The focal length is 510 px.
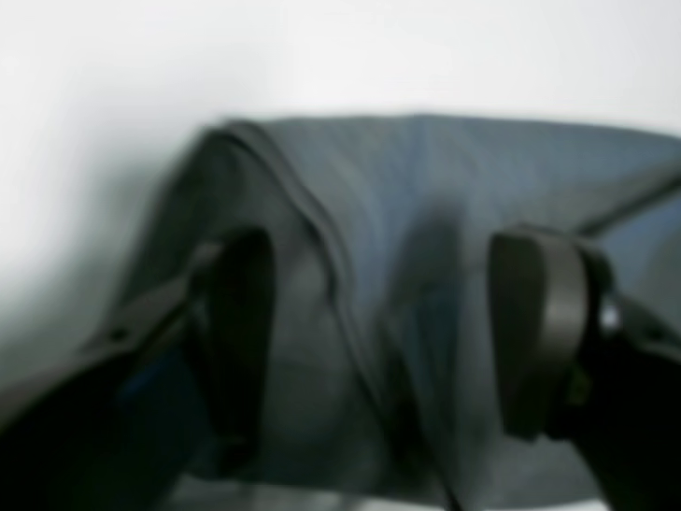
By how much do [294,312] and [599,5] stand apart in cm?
15.4

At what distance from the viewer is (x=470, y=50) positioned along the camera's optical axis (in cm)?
16.7

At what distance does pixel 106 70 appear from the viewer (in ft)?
0.459

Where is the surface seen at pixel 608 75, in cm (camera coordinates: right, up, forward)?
(10.0, 6.7, 18.3)

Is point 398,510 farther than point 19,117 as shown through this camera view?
Yes

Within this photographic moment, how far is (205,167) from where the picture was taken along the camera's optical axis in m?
0.145

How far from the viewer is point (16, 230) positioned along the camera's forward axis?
139 mm

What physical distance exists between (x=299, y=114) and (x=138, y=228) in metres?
0.055

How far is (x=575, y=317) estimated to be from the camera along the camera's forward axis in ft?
0.261

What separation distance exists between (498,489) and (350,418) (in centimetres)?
7.8

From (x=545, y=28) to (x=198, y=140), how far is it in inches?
4.81

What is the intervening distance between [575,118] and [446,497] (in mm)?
148

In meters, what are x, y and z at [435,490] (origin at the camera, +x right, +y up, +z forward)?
(0.036, -0.090, 0.185)

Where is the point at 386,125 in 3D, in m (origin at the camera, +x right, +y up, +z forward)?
(0.015, 0.040, 0.159)

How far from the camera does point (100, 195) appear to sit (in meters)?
0.144

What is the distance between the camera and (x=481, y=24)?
0.548ft

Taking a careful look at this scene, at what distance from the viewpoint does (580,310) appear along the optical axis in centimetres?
8.0

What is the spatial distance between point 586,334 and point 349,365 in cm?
8.4

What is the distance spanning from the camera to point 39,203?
0.140 metres
